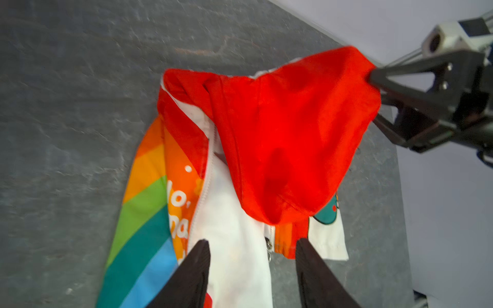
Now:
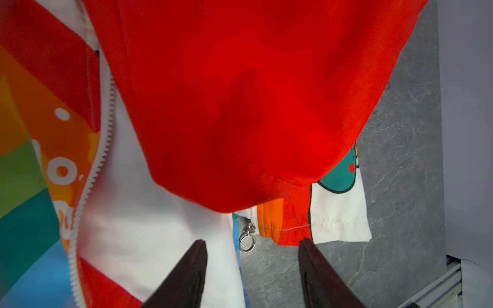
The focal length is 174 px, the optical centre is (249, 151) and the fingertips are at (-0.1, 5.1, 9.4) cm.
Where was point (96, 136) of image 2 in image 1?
[201, 180]
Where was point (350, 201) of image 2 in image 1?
[334, 231]
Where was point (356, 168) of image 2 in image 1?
[337, 208]
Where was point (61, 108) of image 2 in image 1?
[188, 165]
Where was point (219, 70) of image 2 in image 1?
[265, 151]
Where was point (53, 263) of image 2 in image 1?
[164, 253]
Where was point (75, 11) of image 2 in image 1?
[203, 120]
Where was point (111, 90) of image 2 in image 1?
[212, 157]
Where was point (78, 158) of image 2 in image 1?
[187, 192]
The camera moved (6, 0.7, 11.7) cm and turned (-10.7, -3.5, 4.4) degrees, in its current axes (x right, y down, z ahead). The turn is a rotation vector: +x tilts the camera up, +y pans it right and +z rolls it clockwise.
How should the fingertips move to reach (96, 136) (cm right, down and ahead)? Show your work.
Same point in image 1: (201, 180)
Lens distortion: small
Corrected for the turn = (201, 180) rotated by (10.7, 3.5, -4.4) degrees = (214, 150)
Shift in x = 214 - 96 = 118 px
Pixels from centre = 214 - 249 = -35 px
Depth = (focal length × move right - pixels from centre × move ahead) / shift = (174 × 6 - (-35) × 11.7) / 118 = (1044 - (-409.5)) / 118 = 1453.5 / 118 = 12.3 cm
Right of the camera = (x - centre x) × depth / focal length = (96 - 249) × 12.3 / 174 = -10.8 cm
Down from the camera = (y - centre y) × depth / focal length = (136 - 151) × 12.3 / 174 = -1.1 cm
From the fingertips = (right, down, depth) - fingertips = (-10.8, -1.1, 12.3) - (-0.1, 5.1, 9.4) = (-10.7, -6.2, 2.9) cm
If I closed now, would that point be between the fingertips? no
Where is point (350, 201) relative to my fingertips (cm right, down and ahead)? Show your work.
Same point in image 1: (334, 231)
Lens distortion: small, but non-square pixels can throw off triangulation
Depth ≈ 20.4 cm
Right of the camera ≈ 11.9 cm
Down from the camera ≈ 5.4 cm
From the fingertips = (right, down, depth) - fingertips = (11.9, 5.4, 20.4) - (-0.1, 5.1, 9.4) = (12.0, 0.3, 11.0) cm
If I closed now, would that point be between the fingertips? no
